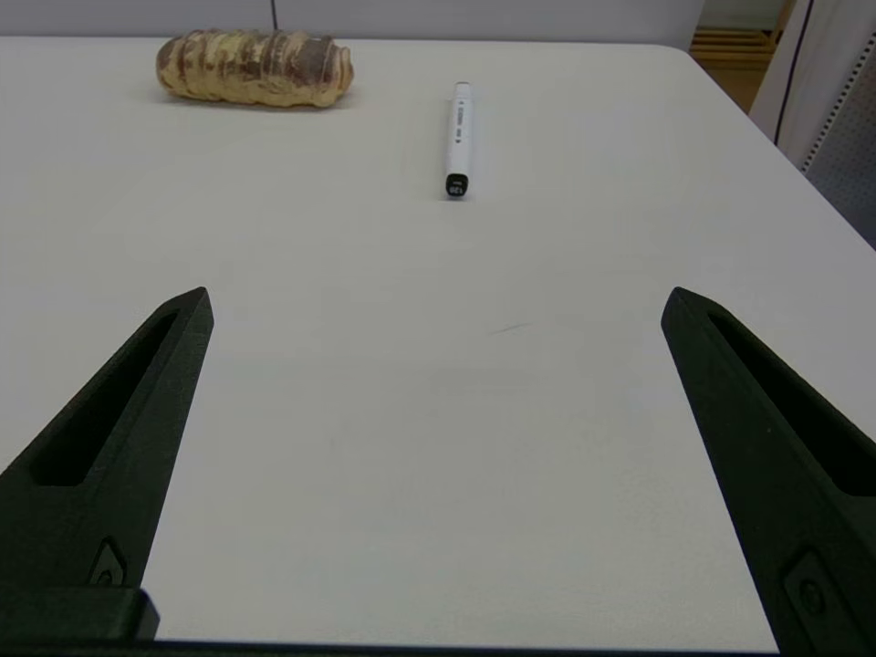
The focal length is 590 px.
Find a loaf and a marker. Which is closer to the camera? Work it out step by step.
Loaf: at (254, 67), depth ≈ 44.6 cm
Marker: at (458, 140), depth ≈ 40.3 cm
Compare the depths: 40.3 < 44.6
Closer: marker
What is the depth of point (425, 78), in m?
0.529
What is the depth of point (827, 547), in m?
0.075
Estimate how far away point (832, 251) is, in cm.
33.0
